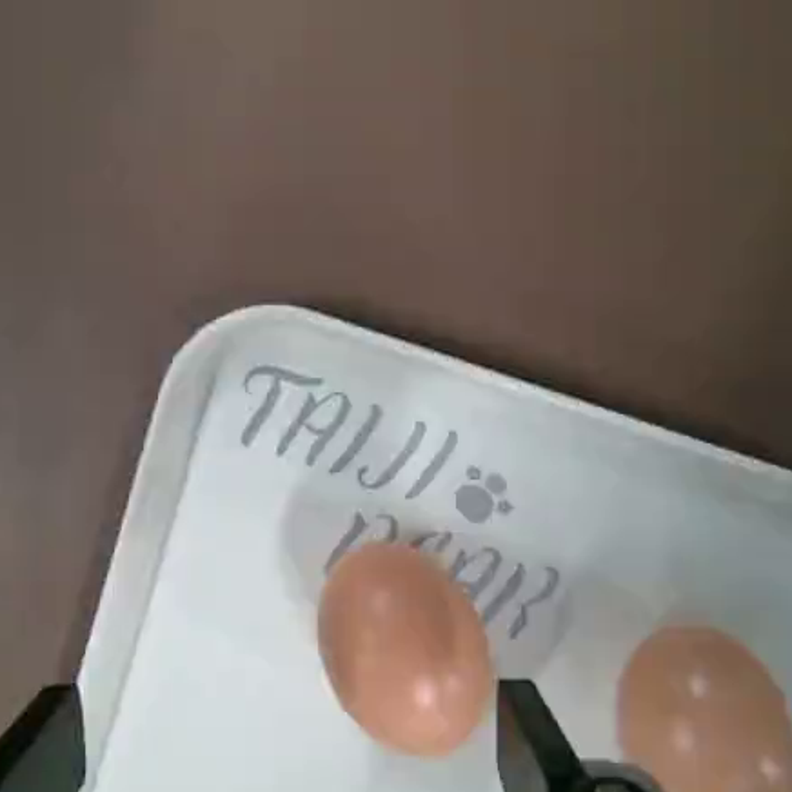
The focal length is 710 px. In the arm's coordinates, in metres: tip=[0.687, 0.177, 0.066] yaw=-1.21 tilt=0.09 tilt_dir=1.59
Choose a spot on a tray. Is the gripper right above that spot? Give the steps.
Tray: at (309, 435)
Where the gripper would land: (311, 637)
Error right in the picture ≈ -0.003 m
Error up in the picture ≈ 0.051 m
Picture right, in the arm's axes = (cos(yaw), sin(yaw)) = (cos(-1.21), sin(-1.21)) = (0.353, -0.936)
Picture up, in the arm's axes = (-sin(yaw), cos(yaw)) = (0.936, 0.353)
Move = error right × picture right + error up × picture up = -0.003 × (0.353, -0.936) + 0.051 × (0.936, 0.353) = (0.047, 0.021) m
Goal = tip + move = (0.687, 0.177) + (0.047, 0.021) = (0.734, 0.198) m
Length of the move = √(0.047² + 0.021²) = 0.051 m
Lined up (within 0.02 m)? 0.051 ≥ 0.02, so no
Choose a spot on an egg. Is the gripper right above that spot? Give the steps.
Egg: at (398, 627)
Where the gripper would land: (311, 637)
Error right in the picture ≈ 0.023 m
Error up in the picture ≈ 0.007 m
Picture right, in the arm's axes = (cos(yaw), sin(yaw)) = (cos(-1.21), sin(-1.21)) = (0.353, -0.936)
Picture up, in the arm's axes = (-sin(yaw), cos(yaw)) = (0.936, 0.353)
Move = error right × picture right + error up × picture up = 0.023 × (0.353, -0.936) + 0.007 × (0.936, 0.353) = (0.015, -0.019) m
Goal = tip + move = (0.687, 0.177) + (0.015, -0.019) = (0.702, 0.158) m
Length of the move = √(0.015² + (-0.019)²) = 0.024 m
Lined up (within 0.02 m)? 0.024 ≥ 0.02, so no
